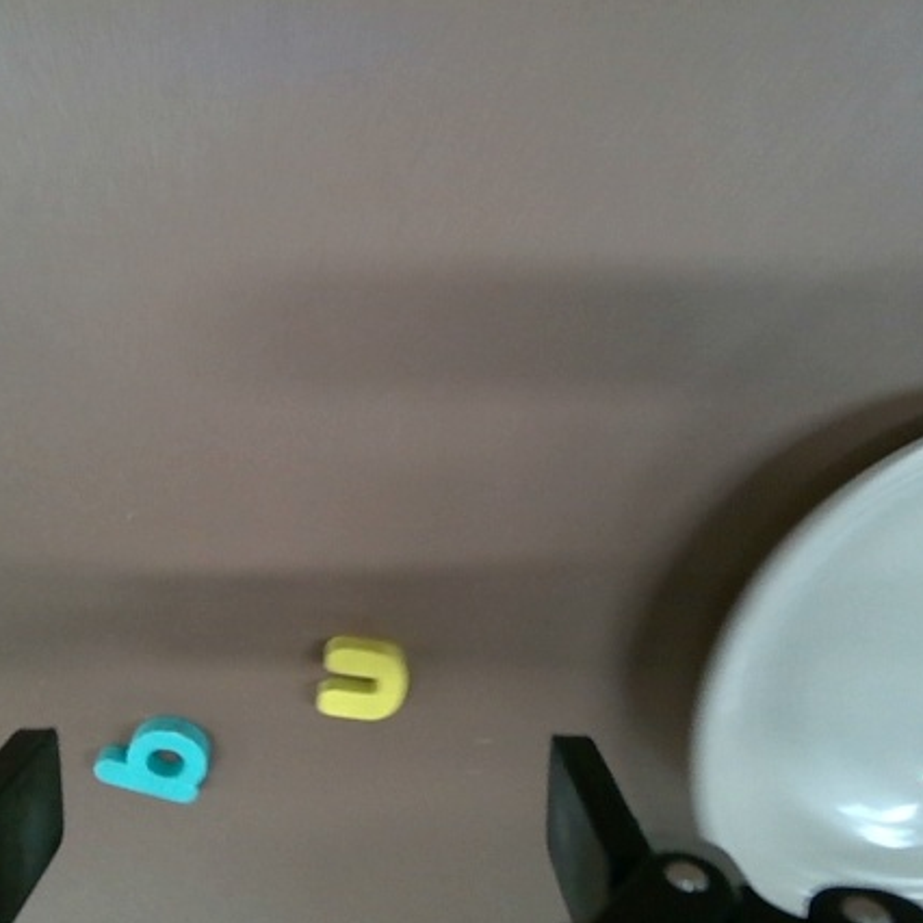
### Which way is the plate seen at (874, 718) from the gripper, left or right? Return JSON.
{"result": "right"}

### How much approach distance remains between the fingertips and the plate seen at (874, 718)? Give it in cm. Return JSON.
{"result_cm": 9.0}

